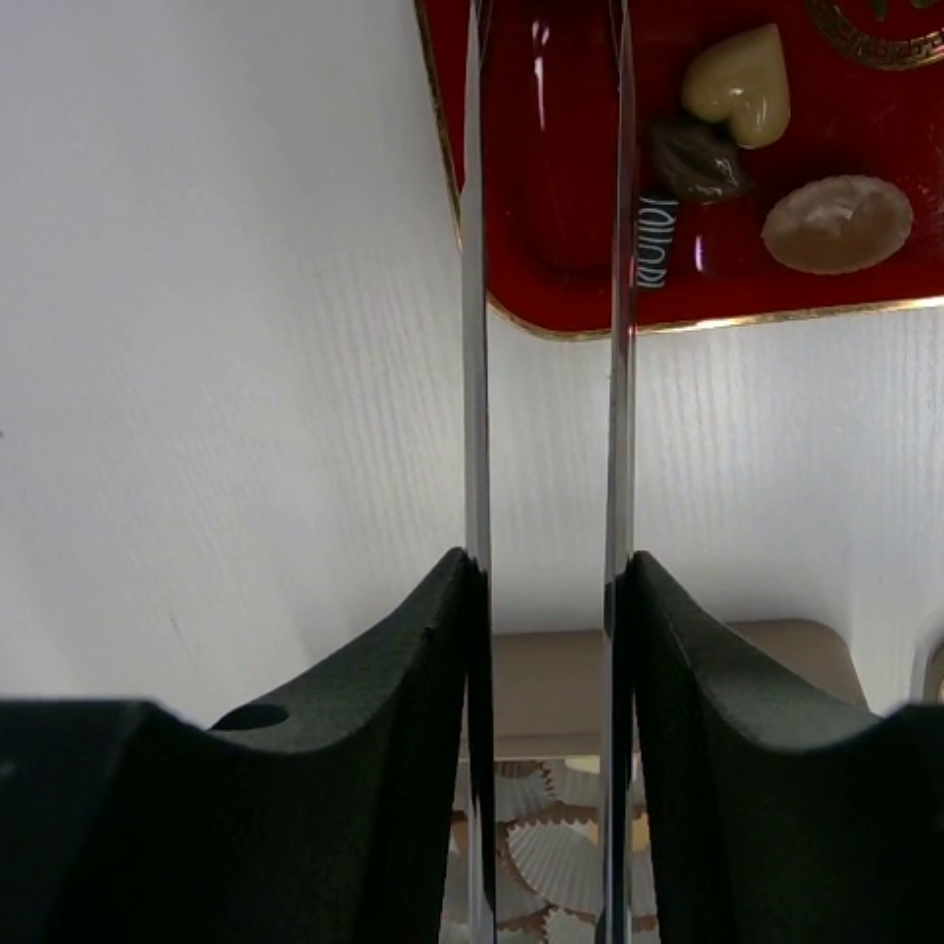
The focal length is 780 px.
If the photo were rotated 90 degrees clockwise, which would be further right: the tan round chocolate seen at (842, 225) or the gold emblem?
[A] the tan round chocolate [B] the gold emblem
[B]
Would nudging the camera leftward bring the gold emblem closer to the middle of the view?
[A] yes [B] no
[B]
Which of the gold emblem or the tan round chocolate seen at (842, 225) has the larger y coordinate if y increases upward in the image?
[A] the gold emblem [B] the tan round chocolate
[A]
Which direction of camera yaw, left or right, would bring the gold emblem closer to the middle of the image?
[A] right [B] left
[A]
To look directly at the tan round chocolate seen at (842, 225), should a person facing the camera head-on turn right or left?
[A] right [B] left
[B]
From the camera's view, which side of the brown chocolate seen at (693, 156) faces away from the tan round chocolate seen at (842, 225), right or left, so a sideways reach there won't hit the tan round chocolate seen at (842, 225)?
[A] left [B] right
[A]
